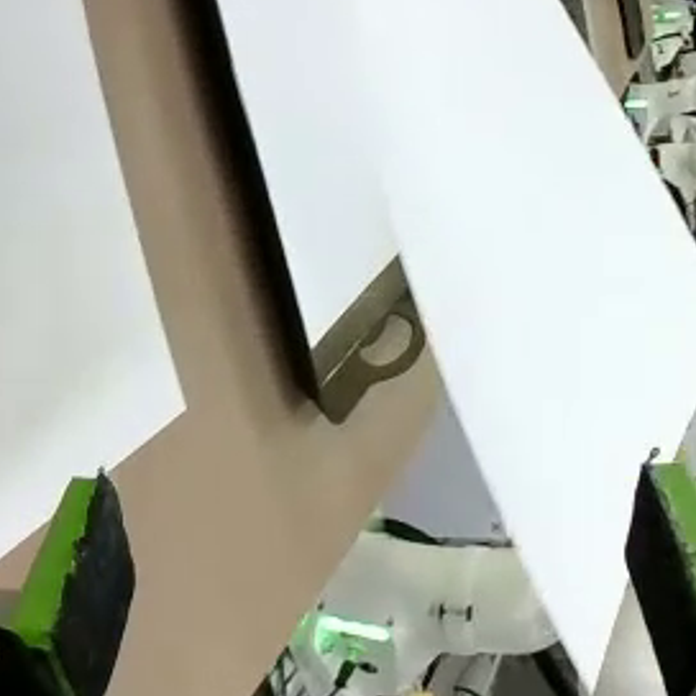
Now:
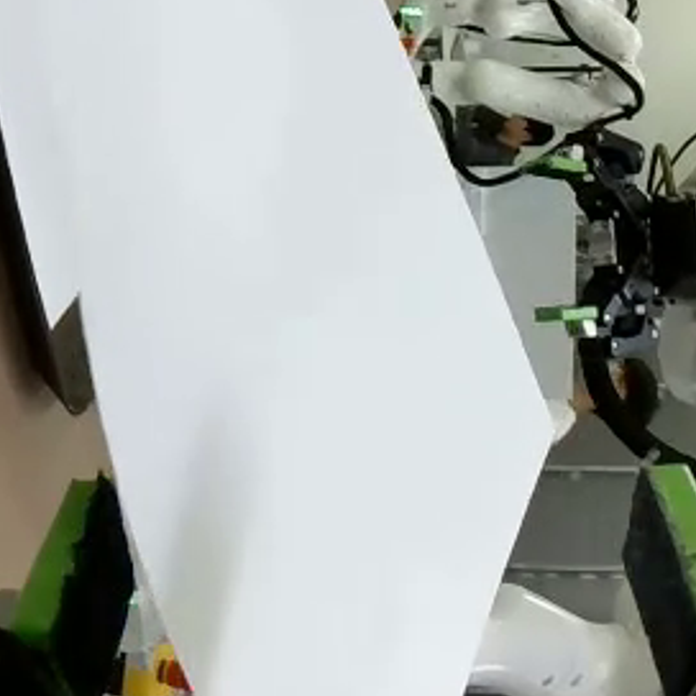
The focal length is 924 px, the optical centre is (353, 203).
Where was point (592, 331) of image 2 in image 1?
out of view
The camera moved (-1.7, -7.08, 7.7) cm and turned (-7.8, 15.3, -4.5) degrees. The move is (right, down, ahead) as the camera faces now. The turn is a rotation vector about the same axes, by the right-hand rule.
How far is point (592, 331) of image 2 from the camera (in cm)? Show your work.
Match in image 1: out of view, so can't triangulate
Depth ≈ 57.2 cm
